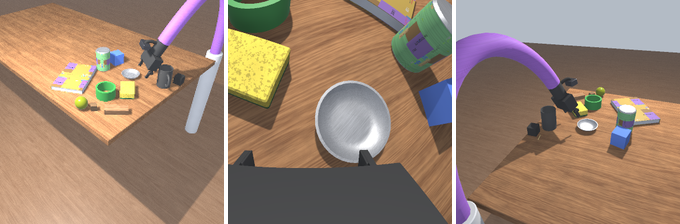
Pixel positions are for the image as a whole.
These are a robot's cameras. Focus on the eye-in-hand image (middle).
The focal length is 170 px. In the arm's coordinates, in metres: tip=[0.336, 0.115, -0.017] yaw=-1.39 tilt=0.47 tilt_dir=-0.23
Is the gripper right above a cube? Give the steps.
Cube: at (446, 101)
Where the gripper would land: (298, 155)
Offset right in the picture ≈ 0.195 m
Offset up in the picture ≈ 0.059 m
Picture right, in the arm's axes = (cos(yaw), sin(yaw)) = (cos(-1.39), sin(-1.39)) = (0.180, -0.984)
Picture up, in the arm's axes = (-sin(yaw), cos(yaw)) = (0.984, 0.180)
Move = offset right × picture right + offset up × picture up = 0.195 × (0.180, -0.984) + 0.059 × (0.984, 0.180) = (0.093, -0.181) m
Target = tip + move = (0.336, 0.115) + (0.093, -0.181) = (0.429, -0.066) m
Distance to move = √(0.093² + (-0.181)²) = 0.203 m
Lined up (within 0.02 m)? 0.203 ≥ 0.02, so no
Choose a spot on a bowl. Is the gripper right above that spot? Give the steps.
Bowl: at (352, 120)
Where the gripper would land: (298, 155)
Offset right in the picture ≈ 0.064 m
Offset up in the picture ≈ 0.039 m
Picture right, in the arm's axes = (cos(yaw), sin(yaw)) = (cos(-1.39), sin(-1.39)) = (0.180, -0.984)
Picture up, in the arm's axes = (-sin(yaw), cos(yaw)) = (0.984, 0.180)
Move = offset right × picture right + offset up × picture up = 0.064 × (0.180, -0.984) + 0.039 × (0.984, 0.180) = (0.050, -0.056) m
Target = tip + move = (0.336, 0.115) + (0.050, -0.056) = (0.386, 0.059) m
Distance to move = √(0.050² + (-0.056)²) = 0.075 m
Lined up (within 0.02 m)? 0.075 ≥ 0.02, so no
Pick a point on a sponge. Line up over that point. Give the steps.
Sponge: at (241, 65)
Where the gripper would land: (298, 155)
Offset right in the picture ≈ -0.063 m
Offset up in the picture ≈ 0.090 m
Picture right, in the arm's axes = (cos(yaw), sin(yaw)) = (cos(-1.39), sin(-1.39)) = (0.180, -0.984)
Picture up, in the arm's axes = (-sin(yaw), cos(yaw)) = (0.984, 0.180)
Move = offset right × picture right + offset up × picture up = -0.063 × (0.180, -0.984) + 0.090 × (0.984, 0.180) = (0.077, 0.078) m
Target = tip + move = (0.336, 0.115) + (0.077, 0.078) = (0.413, 0.193) m
Distance to move = √(0.077² + 0.078²) = 0.110 m
Lined up already (within 0.02 m)? 0.110 ≥ 0.02, so no
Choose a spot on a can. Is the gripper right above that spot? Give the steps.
Can: at (430, 36)
Where the gripper would land: (298, 155)
Offset right in the picture ≈ 0.149 m
Offset up in the picture ≈ 0.131 m
Picture right, in the arm's axes = (cos(yaw), sin(yaw)) = (cos(-1.39), sin(-1.39)) = (0.180, -0.984)
Picture up, in the arm's axes = (-sin(yaw), cos(yaw)) = (0.984, 0.180)
Move = offset right × picture right + offset up × picture up = 0.149 × (0.180, -0.984) + 0.131 × (0.984, 0.180) = (0.156, -0.123) m
Target = tip + move = (0.336, 0.115) + (0.156, -0.123) = (0.492, -0.008) m
Distance to move = √(0.156² + (-0.123)²) = 0.199 m
Lined up (within 0.02 m)? 0.199 ≥ 0.02, so no
